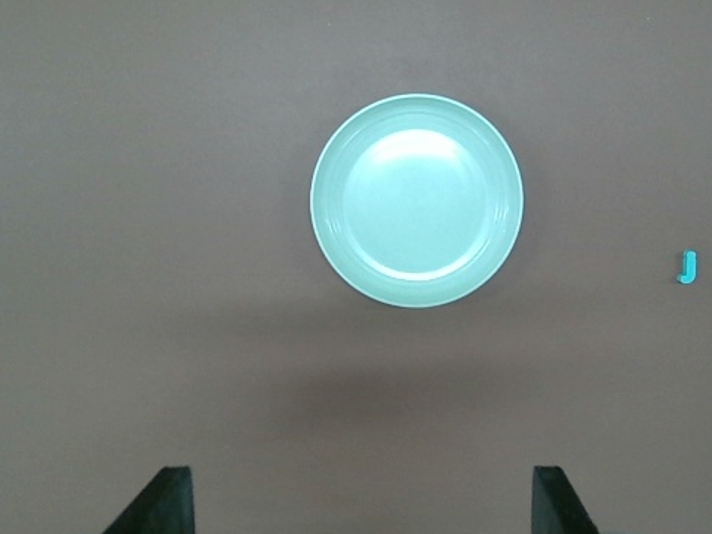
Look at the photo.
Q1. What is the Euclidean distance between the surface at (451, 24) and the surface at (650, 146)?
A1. 8.9 in

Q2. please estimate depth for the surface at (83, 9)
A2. 21.3 in

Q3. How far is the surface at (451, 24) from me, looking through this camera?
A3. 20.8 in

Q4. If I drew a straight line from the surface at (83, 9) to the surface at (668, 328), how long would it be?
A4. 25.3 in

